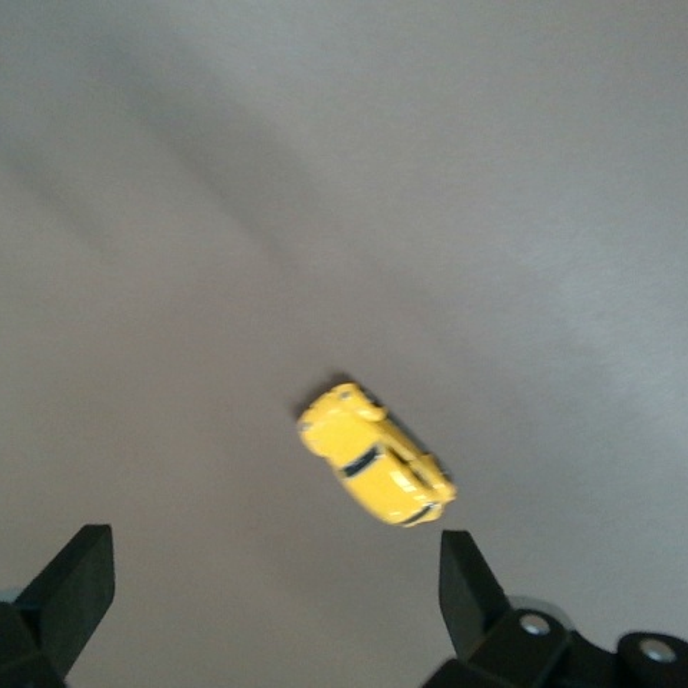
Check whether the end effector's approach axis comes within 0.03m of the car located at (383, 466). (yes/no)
No.
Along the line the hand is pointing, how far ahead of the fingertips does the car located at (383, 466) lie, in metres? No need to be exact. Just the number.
0.15
